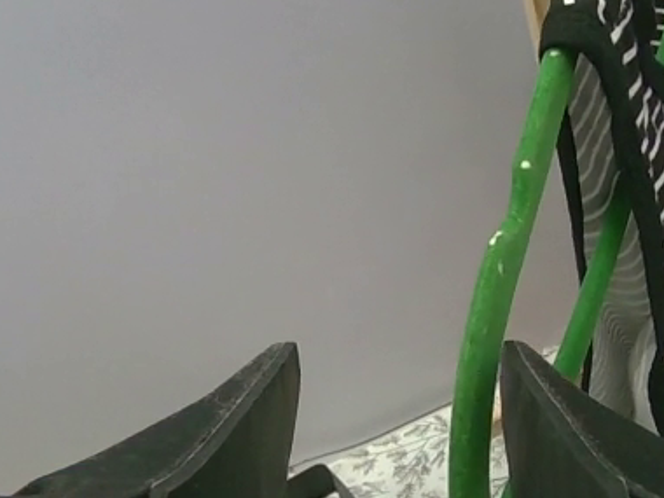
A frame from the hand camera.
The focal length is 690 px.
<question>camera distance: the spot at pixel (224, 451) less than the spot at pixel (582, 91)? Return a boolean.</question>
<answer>True</answer>
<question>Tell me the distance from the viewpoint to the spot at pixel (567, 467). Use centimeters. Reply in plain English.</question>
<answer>The camera sees the spot at pixel (567, 467) at a depth of 8.5 centimetres.</answer>
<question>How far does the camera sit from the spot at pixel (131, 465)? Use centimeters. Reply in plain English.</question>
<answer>Relative to the camera, the spot at pixel (131, 465) sits at a depth of 8.4 centimetres.</answer>
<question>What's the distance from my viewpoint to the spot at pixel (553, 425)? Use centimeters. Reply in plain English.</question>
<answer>The distance from the camera to the spot at pixel (553, 425) is 9.4 centimetres.</answer>
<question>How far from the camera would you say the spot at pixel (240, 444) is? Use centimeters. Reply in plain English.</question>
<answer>Relative to the camera, the spot at pixel (240, 444) sits at a depth of 9.8 centimetres.</answer>
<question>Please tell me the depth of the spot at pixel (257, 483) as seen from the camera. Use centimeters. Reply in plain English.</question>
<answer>The spot at pixel (257, 483) sits 10.9 centimetres from the camera.</answer>
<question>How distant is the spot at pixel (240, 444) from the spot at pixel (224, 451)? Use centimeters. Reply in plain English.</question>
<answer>Measured point to point, the spot at pixel (224, 451) and the spot at pixel (240, 444) are 0.8 centimetres apart.</answer>
